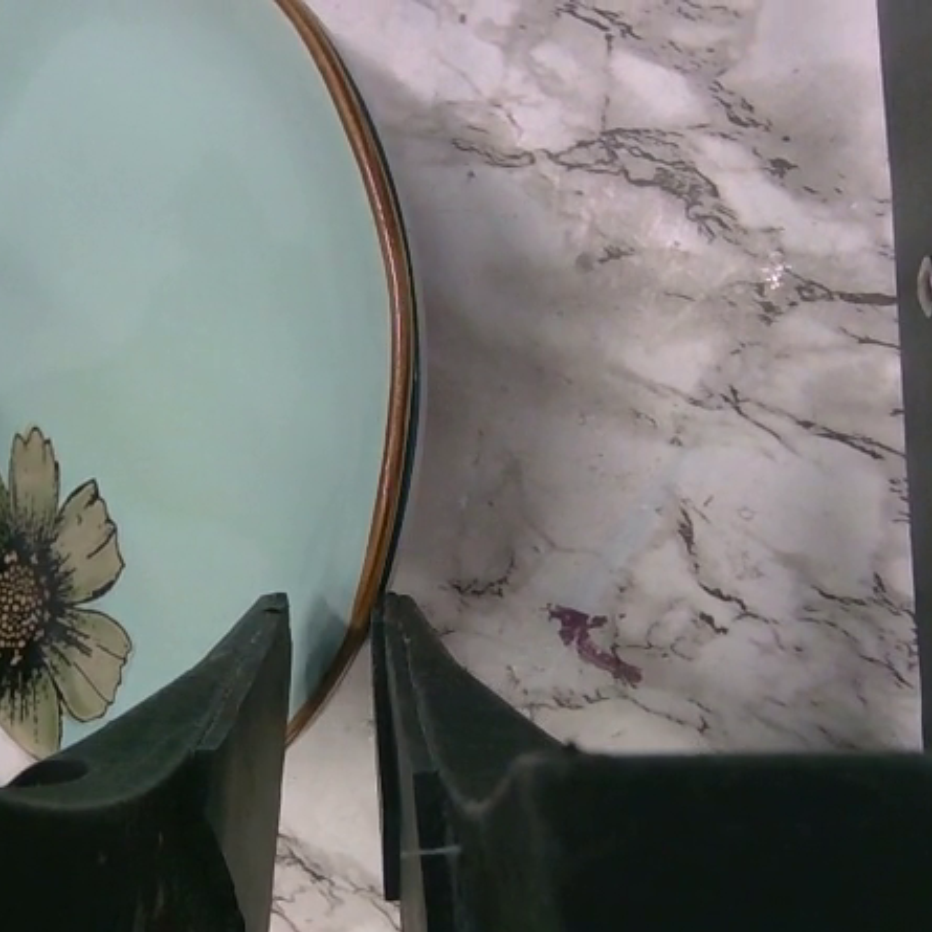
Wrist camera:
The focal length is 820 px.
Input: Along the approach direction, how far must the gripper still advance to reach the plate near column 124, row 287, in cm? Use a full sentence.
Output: Measured along the approach axis, the fingertips are short of the plate near column 124, row 287 by 9.2 centimetres.
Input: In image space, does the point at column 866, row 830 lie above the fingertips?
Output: No.
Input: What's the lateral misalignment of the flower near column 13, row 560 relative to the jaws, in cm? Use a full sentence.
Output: Centering the tool tip on the flower near column 13, row 560 calls for a sideways translation of 9.2 centimetres to the left.
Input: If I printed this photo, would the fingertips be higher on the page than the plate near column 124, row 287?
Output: No.
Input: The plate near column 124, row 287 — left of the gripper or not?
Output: Yes.
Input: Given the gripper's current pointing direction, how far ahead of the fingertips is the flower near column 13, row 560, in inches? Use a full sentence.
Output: For the fingertips to be even with the flower near column 13, row 560, the arm must advance 2.2 inches.
